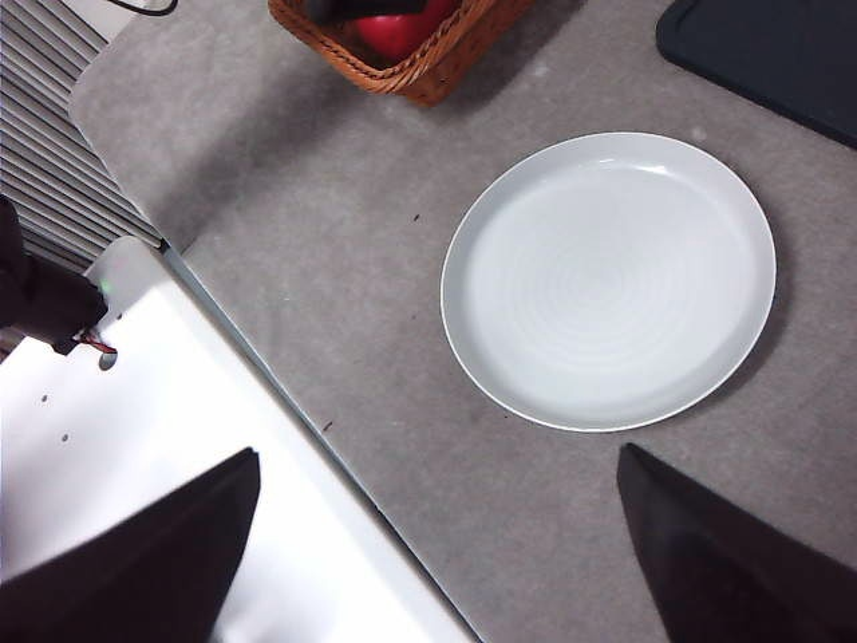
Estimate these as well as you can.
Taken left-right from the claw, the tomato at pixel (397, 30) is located 3 cm left.
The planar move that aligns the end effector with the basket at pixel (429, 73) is 1 cm left and 8 cm up.
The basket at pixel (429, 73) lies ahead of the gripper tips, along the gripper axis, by 35 cm.
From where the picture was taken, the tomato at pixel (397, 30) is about 44 cm away.
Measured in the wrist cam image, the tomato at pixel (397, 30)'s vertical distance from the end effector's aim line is 11 cm up.
